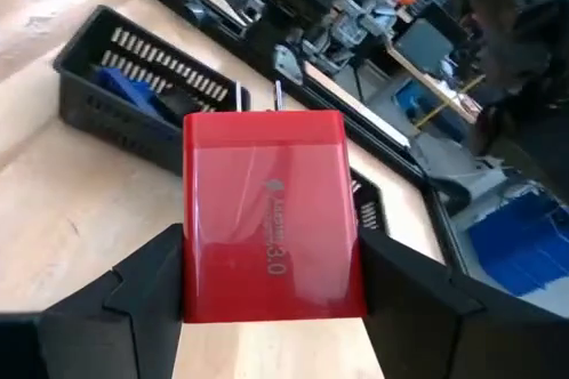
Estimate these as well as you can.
Give me the depth of the red rectangular plastic block. Answer in inches. 3
More than 3.3 in wide: is that true of the red rectangular plastic block? nope
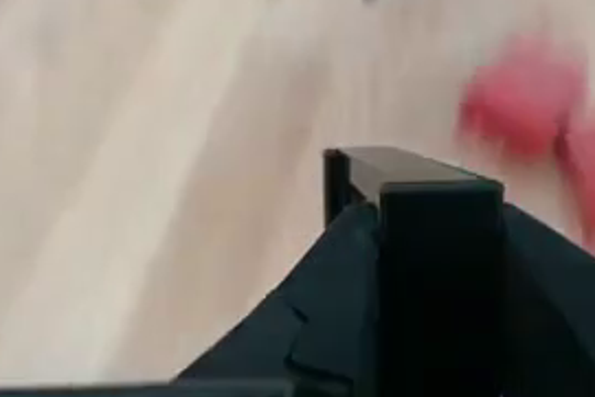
Give me the depth of the red block at 525,88. Answer in inches. 14
More than 1 in wide: is that true of the red block at 525,88? yep
